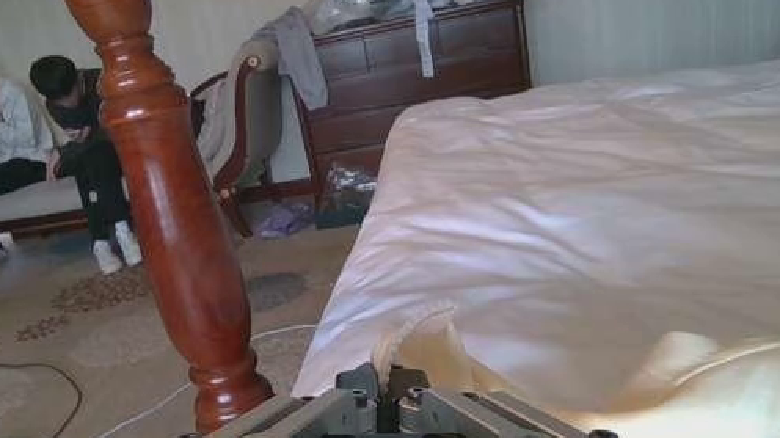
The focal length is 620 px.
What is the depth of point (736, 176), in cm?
66.0
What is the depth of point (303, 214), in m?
3.101
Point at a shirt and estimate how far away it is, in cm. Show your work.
Position in the image: (14, 132)
Edge pixels: (6, 81), (11, 159)
Size in the image = √((11 - 6)² + (159 - 81)²) = 78 px
Physical size ≈ 44.0 cm
Distance = focal length × physical size / size in the image = 620 × 44.0 / 78 = 349.7 cm
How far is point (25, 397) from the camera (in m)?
1.891
